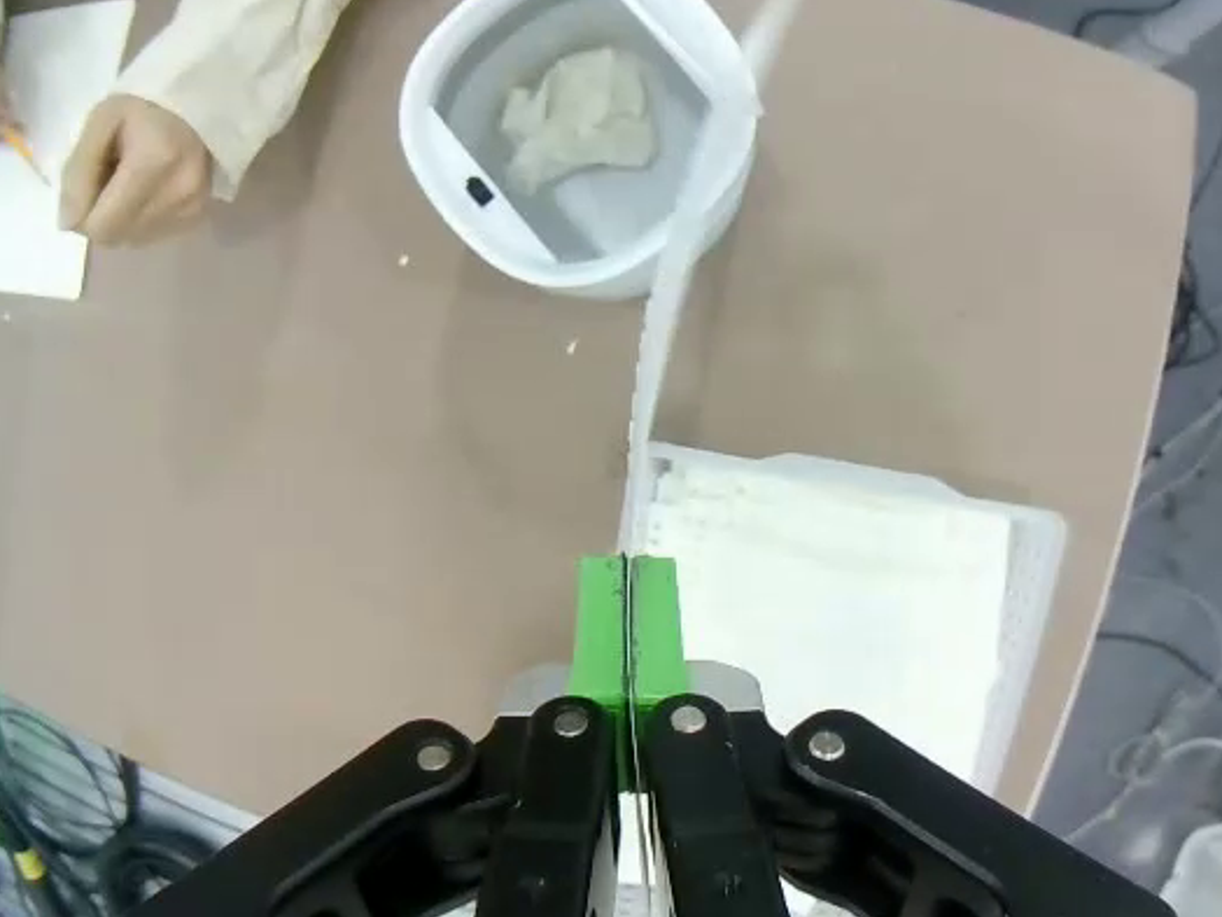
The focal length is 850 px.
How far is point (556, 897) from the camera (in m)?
0.076
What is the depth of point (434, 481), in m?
0.461
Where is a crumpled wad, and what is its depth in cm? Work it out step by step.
Location: (579, 113)
Opposite edges: (501, 134), (651, 99)
Size in pixels = sqrt((651 - 501)^2 + (134 - 99)^2) = 154 px
Real size: about 7.9 cm
Distance = focal length * real size / size in pixels = 850 * 7.9 / 154 = 43.6 cm
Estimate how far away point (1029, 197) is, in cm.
44.4
